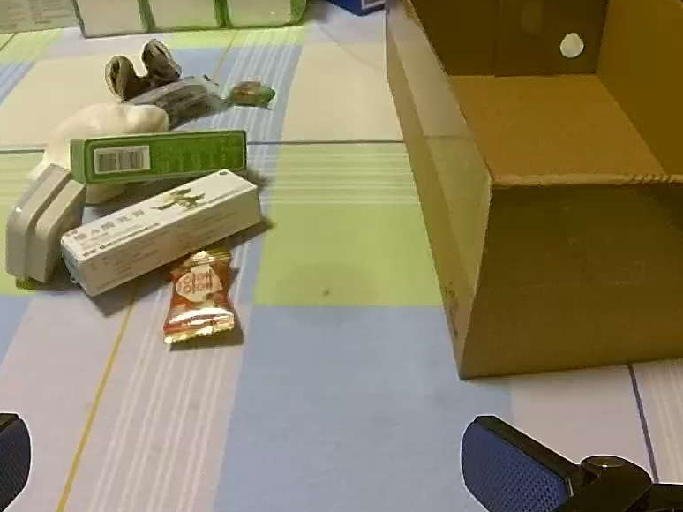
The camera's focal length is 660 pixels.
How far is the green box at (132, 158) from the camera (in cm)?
45.3
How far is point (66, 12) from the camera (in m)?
0.724
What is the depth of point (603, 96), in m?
0.524
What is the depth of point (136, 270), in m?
0.400
